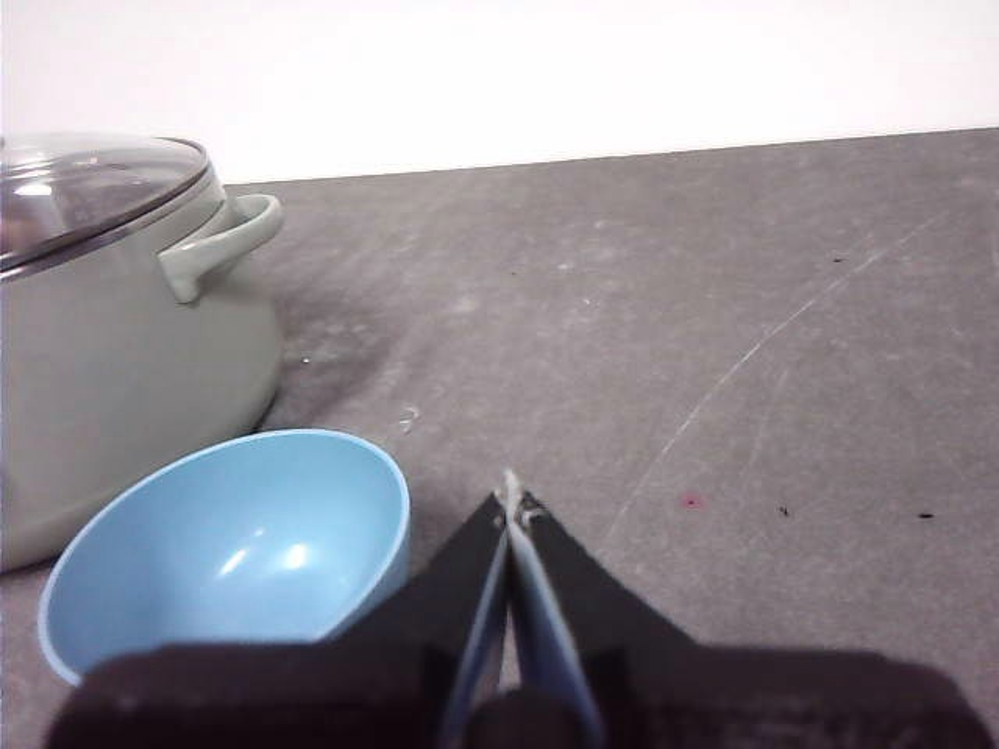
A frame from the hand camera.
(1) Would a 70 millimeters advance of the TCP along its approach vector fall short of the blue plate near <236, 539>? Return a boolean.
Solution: True
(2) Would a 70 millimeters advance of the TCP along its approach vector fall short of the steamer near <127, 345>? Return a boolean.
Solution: True
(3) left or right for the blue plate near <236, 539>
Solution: Left
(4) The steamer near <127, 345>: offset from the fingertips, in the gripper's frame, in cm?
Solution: 16 centimeters to the left, 2 centimeters down, 16 centimeters forward
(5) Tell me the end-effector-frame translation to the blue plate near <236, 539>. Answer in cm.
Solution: 11 centimeters to the left, 9 centimeters down, 13 centimeters forward
